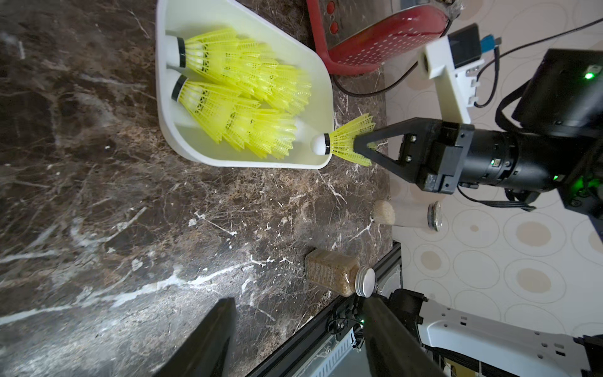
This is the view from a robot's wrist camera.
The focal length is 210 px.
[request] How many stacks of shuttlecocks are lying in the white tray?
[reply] Two stacks
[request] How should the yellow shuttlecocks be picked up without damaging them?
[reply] Hold them by the firm rounded base or grip the skirt very gently so it doesn't bend.
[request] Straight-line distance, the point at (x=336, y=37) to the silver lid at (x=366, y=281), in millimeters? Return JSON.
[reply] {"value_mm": 380}
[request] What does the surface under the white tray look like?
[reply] It is a dark brown, marble-patterned surface with pale veins.
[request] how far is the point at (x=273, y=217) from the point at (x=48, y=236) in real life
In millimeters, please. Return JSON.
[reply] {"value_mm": 235}
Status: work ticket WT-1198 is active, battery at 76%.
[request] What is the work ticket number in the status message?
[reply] The work ticket number is WT-1198.
